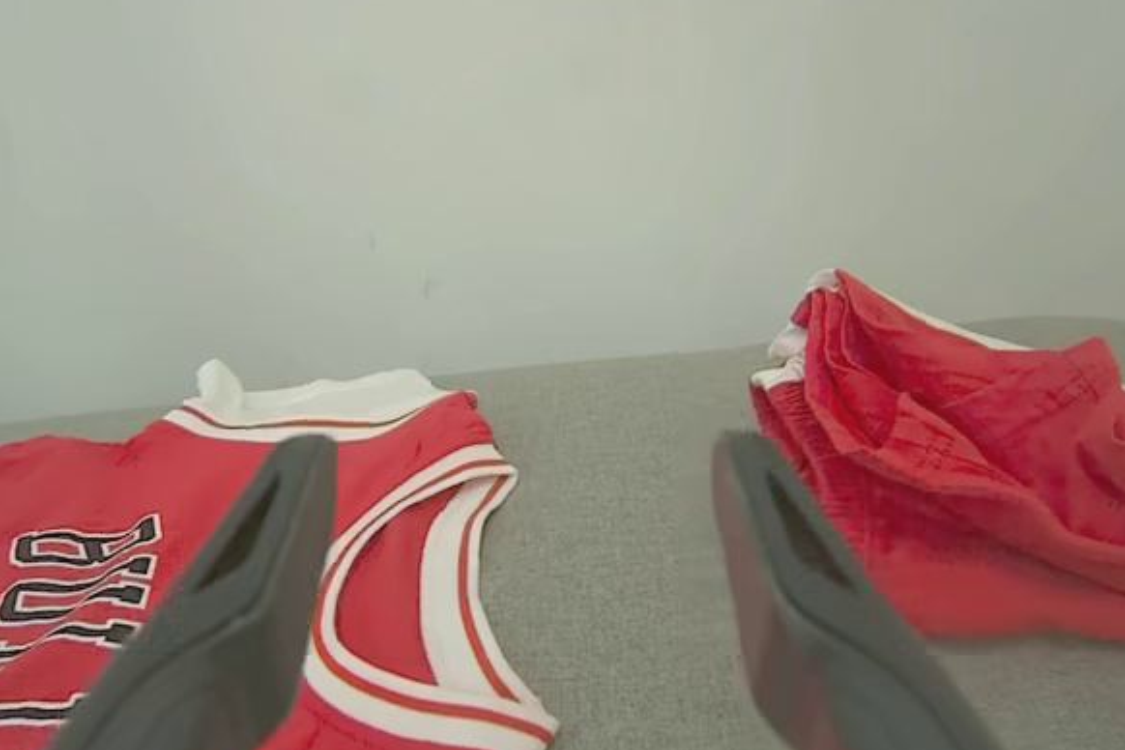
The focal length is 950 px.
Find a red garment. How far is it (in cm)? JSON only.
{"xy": [1031, 509], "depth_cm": 27.0}
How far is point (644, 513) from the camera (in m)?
0.357
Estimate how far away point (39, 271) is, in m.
0.637
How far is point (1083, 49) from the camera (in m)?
0.576
